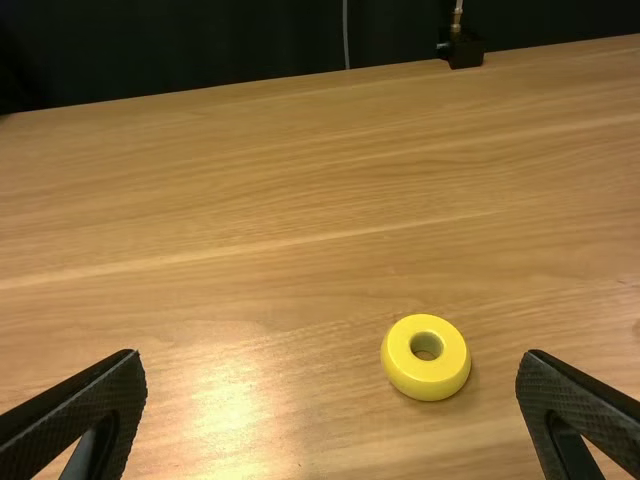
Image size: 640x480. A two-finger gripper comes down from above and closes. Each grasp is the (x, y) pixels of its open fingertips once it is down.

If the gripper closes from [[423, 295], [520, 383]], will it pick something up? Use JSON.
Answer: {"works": false, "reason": "slips"}

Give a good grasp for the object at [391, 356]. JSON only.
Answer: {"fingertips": [[364, 349], [487, 382]]}

